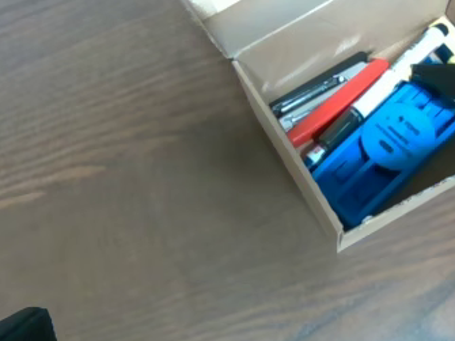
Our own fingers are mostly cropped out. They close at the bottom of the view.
How far must the end effector move forward until its tips are level with the marker at x=432, y=40? Reply in plain English.
Answer: The marker at x=432, y=40: 29.5 cm.
Q: lateral offset of the marker at x=432, y=40 from the end effector's fingertips. Reply in plain English.
Answer: Maybe 14.4 cm right.
